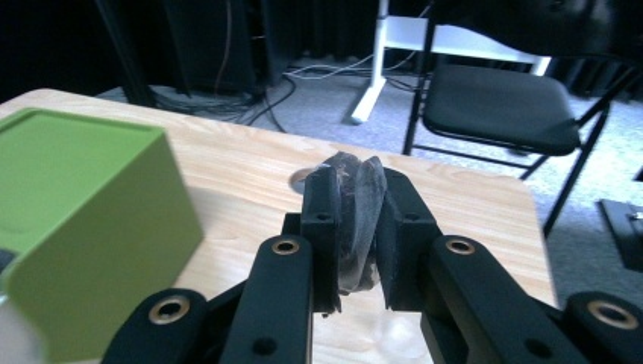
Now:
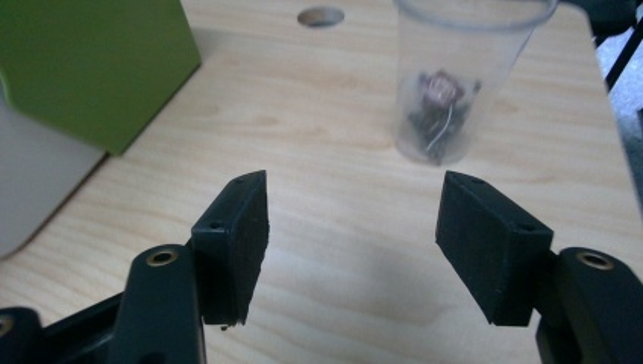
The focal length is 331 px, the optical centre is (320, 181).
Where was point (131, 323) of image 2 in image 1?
on the gripper
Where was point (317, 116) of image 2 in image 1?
hidden
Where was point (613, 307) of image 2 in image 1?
on the gripper
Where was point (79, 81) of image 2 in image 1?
[103, 308]
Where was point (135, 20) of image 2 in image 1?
[153, 233]
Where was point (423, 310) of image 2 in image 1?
out of view
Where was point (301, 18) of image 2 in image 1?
[292, 181]
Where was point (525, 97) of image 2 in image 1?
hidden
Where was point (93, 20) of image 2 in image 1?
[120, 253]
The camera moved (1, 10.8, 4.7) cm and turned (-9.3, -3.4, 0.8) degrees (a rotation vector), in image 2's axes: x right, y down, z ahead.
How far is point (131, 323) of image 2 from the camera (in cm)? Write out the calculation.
In image 1: it moves with the camera, so can't triangulate
Depth by eye ~ 5.0 cm
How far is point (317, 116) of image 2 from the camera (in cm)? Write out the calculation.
In image 1: hidden, so can't triangulate
Depth by eye ~ 24.5 cm
